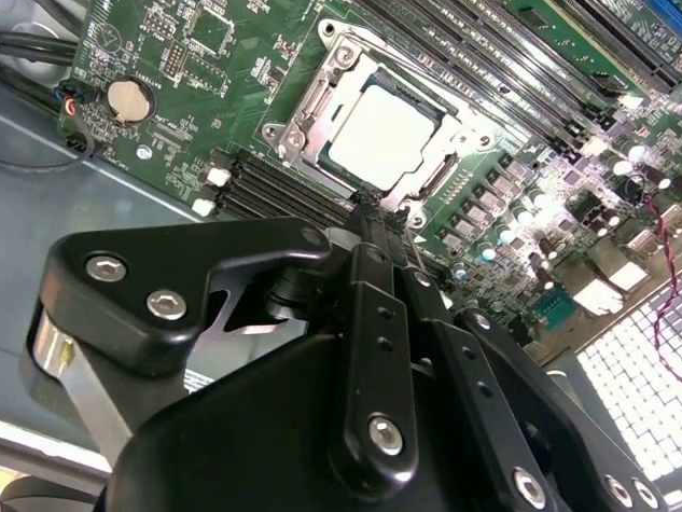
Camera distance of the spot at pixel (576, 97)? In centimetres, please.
It's 20.1 centimetres away.
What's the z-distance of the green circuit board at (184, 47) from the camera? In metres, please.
The green circuit board at (184, 47) sits about 0.197 metres away.
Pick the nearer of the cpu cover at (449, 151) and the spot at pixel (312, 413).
The spot at pixel (312, 413) sits closer.
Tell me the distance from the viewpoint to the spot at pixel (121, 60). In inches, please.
The depth is 7.9 inches.
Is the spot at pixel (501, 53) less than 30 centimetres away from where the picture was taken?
yes
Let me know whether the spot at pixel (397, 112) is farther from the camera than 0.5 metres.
no
